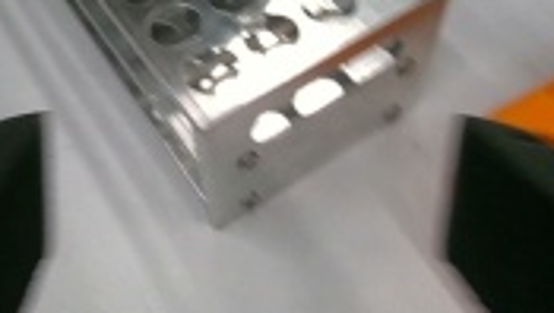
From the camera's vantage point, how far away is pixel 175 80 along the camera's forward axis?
0.712 ft

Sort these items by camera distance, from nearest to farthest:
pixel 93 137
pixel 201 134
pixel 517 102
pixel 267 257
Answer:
1. pixel 201 134
2. pixel 517 102
3. pixel 267 257
4. pixel 93 137

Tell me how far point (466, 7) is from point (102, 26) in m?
0.169

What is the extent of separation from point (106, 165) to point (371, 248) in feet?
0.369

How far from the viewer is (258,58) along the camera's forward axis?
222 millimetres

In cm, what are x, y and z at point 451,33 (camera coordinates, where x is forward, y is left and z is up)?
(32.1, -7.7, 5.6)

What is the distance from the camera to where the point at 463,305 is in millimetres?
259

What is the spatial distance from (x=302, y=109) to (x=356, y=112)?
3.2cm

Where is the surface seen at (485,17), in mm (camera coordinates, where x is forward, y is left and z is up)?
(326, -94, 64)

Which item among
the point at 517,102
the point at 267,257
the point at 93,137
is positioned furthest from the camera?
the point at 93,137

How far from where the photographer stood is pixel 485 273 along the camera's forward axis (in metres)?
0.095

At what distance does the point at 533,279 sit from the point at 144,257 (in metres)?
0.200

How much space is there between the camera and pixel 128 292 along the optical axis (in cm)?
25.9

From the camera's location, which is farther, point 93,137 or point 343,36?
point 93,137

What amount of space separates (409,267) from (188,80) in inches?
4.36

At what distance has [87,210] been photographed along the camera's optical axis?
27.6 cm

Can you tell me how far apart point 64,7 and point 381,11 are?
0.173 meters

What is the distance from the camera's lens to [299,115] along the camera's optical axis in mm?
244

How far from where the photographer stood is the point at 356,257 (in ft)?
0.877

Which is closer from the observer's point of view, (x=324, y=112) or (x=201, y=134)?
(x=201, y=134)

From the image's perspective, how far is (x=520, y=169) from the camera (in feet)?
0.285

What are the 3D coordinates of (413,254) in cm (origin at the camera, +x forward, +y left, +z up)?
(26.8, -4.9, -3.6)

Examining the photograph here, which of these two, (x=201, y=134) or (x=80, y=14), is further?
(x=80, y=14)
